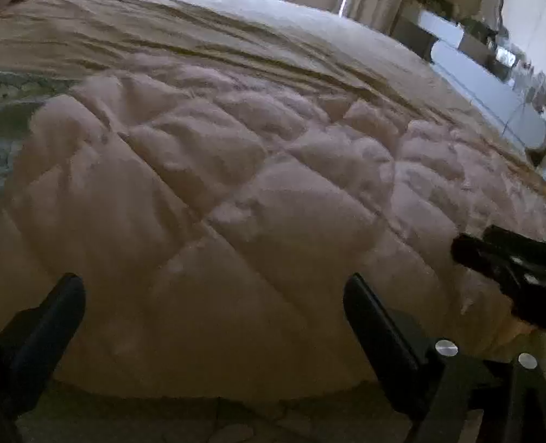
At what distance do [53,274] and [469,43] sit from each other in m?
2.406

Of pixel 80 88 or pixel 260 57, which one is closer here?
pixel 80 88

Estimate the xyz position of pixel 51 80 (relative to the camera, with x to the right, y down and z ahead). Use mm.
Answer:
(-275, -176, 326)

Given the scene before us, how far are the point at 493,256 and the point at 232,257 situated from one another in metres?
0.147

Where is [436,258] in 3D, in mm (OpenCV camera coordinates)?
(103, 25, 191)

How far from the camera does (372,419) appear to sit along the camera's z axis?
0.626ft

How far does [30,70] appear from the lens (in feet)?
1.090

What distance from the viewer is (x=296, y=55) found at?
2.123ft

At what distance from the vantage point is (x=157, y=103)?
7.73 inches

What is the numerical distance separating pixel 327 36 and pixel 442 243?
0.906m

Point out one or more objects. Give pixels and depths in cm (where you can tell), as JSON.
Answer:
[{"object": "large pale pink quilted garment", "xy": [240, 212], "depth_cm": 15.7}, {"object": "cabinet", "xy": [501, 82]}]

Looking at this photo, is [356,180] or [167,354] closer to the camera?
[167,354]

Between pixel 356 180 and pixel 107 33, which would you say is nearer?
pixel 356 180

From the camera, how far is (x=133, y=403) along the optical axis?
0.500ft

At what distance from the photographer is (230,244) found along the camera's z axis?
147mm

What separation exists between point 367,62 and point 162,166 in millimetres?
845

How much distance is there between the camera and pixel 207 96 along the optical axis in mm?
218

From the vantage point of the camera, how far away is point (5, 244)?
4.42 inches
